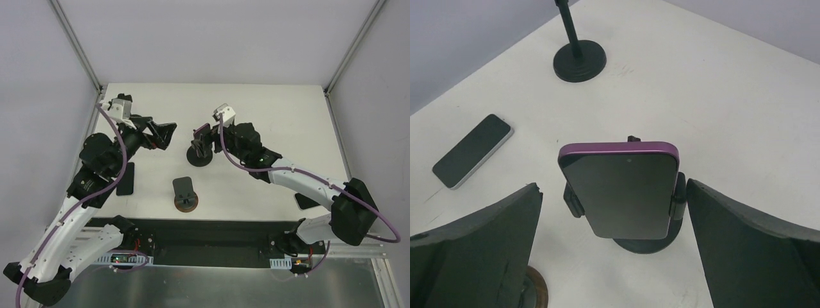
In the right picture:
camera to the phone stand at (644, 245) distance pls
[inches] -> around 13.0 inches
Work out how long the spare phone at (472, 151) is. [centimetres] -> around 14.4 centimetres
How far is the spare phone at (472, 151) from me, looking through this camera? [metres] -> around 0.439 metres
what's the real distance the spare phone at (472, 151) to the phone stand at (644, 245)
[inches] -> around 13.2 inches
